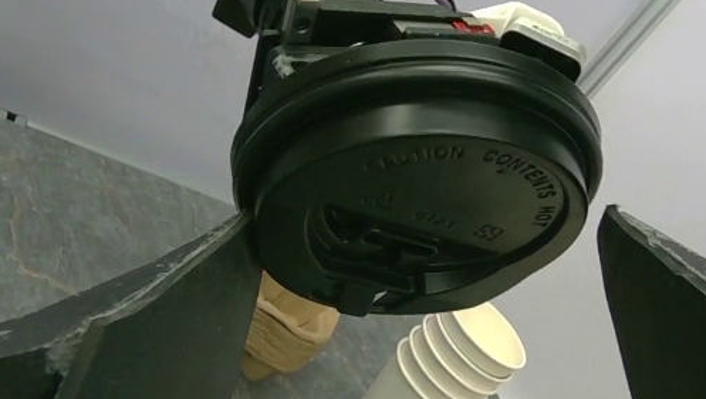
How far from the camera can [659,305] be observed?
0.105 meters

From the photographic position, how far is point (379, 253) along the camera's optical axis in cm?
15.6

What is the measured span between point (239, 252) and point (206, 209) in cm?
63.7

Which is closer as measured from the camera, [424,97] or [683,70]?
[424,97]

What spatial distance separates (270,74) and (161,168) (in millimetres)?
647

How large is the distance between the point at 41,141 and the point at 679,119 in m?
0.780

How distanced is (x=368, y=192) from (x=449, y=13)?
0.144 meters

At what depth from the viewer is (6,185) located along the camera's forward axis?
0.584 metres

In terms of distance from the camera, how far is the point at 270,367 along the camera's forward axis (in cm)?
56.2

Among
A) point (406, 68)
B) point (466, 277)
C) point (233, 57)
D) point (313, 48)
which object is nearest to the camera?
point (406, 68)

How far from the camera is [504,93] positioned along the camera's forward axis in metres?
0.119

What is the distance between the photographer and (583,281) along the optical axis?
32.97 inches

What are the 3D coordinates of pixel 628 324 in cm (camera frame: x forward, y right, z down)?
(12.4, 5.8, 2.6)

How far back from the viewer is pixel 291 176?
0.129 m

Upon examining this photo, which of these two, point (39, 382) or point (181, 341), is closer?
point (39, 382)

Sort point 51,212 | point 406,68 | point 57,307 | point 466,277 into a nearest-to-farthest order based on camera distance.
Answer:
point 57,307 < point 406,68 < point 466,277 < point 51,212

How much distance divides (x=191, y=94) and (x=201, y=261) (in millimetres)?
702

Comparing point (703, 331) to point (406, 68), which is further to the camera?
point (406, 68)

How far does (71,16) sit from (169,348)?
68.6cm

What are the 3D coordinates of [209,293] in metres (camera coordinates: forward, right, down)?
(0.121, -0.026, 0.017)

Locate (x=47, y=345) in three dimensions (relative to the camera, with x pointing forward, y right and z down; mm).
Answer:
(78, -35, 17)

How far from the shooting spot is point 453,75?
118 millimetres

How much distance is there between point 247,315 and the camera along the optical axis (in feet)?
0.482
